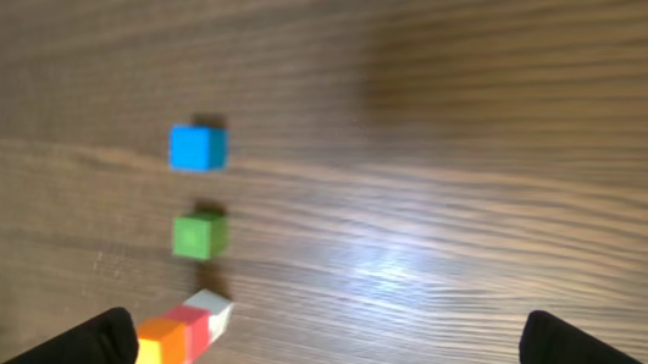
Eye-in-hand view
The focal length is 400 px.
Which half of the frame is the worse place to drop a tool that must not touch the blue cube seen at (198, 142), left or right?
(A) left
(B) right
(A)
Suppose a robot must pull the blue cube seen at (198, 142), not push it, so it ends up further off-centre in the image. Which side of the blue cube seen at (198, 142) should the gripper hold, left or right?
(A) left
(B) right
(A)
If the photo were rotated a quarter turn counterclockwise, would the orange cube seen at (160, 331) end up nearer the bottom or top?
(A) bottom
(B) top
(A)
